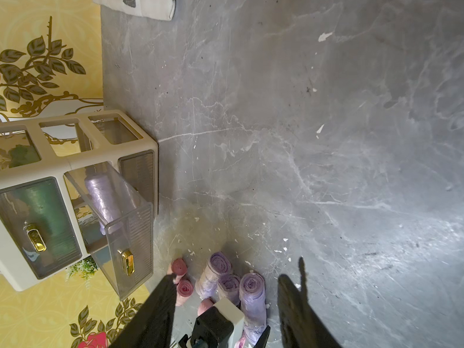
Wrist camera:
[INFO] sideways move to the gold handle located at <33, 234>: 28 centimetres to the left
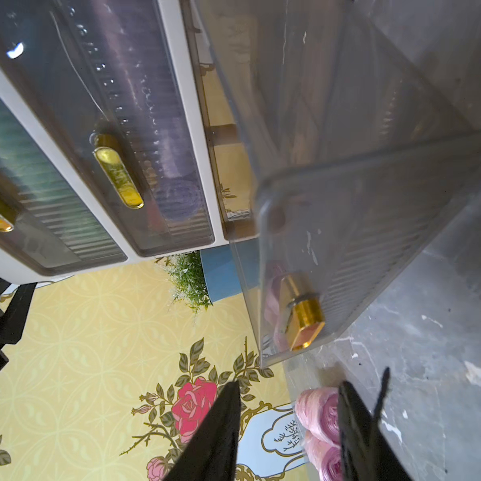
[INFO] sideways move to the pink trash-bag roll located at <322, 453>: 4 centimetres to the right
